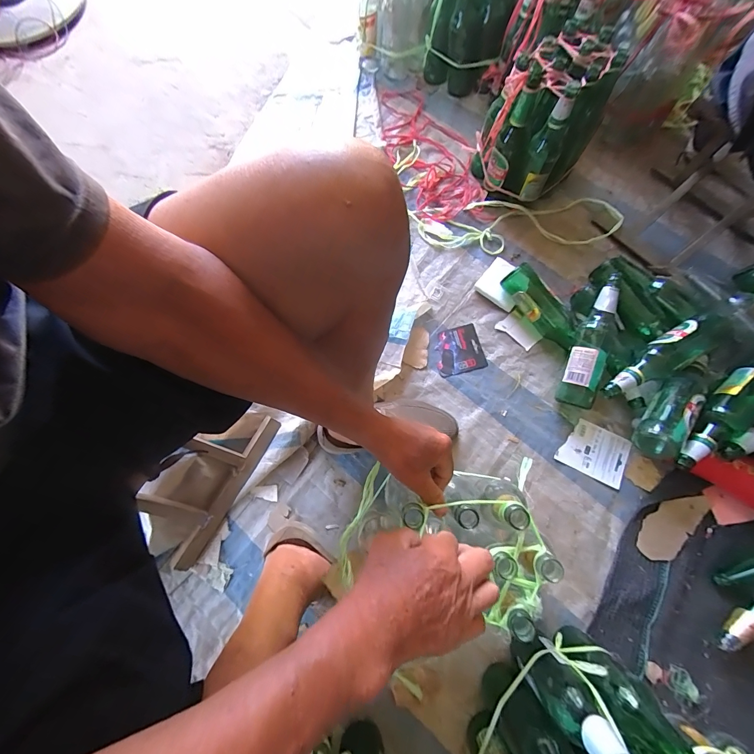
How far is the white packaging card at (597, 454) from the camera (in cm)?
68.1
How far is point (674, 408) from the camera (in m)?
0.596
